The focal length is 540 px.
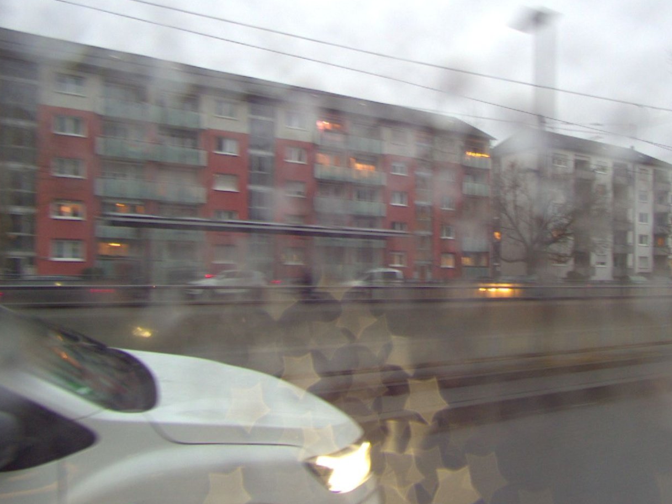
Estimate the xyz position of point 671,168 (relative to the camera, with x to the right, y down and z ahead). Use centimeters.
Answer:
(4418, -1058, 7036)

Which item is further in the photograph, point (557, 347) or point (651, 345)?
point (651, 345)

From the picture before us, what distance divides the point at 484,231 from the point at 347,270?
37.3 meters

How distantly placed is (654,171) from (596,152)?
13.6 metres

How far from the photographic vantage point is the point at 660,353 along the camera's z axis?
25.2 ft

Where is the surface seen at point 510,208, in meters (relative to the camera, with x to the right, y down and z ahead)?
(20.11, -4.83, 62.11)

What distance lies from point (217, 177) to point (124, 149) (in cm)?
669

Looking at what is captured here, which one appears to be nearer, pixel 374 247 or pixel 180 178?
pixel 374 247

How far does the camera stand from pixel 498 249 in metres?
63.6

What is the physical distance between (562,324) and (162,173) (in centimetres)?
3704

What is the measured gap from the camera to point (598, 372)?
6630 millimetres

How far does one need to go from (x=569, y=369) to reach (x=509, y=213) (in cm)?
5819

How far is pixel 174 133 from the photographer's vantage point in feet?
132

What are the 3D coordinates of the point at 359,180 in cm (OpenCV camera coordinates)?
(206, -605, 4766)

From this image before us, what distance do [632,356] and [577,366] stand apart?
4.15 feet

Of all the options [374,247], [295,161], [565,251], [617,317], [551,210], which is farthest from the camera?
[551,210]

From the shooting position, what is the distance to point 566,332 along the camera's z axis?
6.93 meters

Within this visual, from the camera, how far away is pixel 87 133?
36688 millimetres

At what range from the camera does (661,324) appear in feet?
26.9

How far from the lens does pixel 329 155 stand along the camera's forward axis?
46730mm

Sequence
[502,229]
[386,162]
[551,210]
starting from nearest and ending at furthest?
[386,162]
[551,210]
[502,229]

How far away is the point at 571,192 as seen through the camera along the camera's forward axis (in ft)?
162

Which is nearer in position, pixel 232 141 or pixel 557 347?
pixel 557 347
